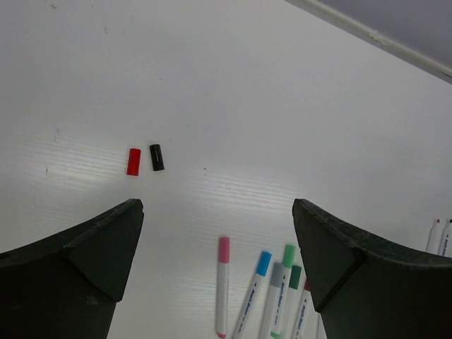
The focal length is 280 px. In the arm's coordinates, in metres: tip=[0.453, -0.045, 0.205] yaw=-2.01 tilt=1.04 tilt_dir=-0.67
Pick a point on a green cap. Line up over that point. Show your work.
Green cap: at (294, 282)
Spot straight below the gripper: (165, 202)
Gap right in the image: about 0.176 m
Gap up in the image: about -0.109 m
Image right, in the arm's axes = (cos(yaw), sin(yaw)) = (cos(-2.01), sin(-2.01)) = (-0.425, -0.905)
Image up, in the arm's axes = (-sin(yaw), cos(yaw)) = (0.905, -0.425)
Move = gap right * image right + gap up * image up = 0.176 * (-0.425, -0.905) + (-0.109) * (0.905, -0.425) = (-0.173, -0.113) m
New position = tip + move = (0.453, -0.045) + (-0.173, -0.113) = (0.280, -0.158) m
Distance to move = sqrt((-0.173)^2 + (-0.113)^2) = 0.207 m
Already lined up (within 0.02 m)? 0.207 >= 0.02, so no
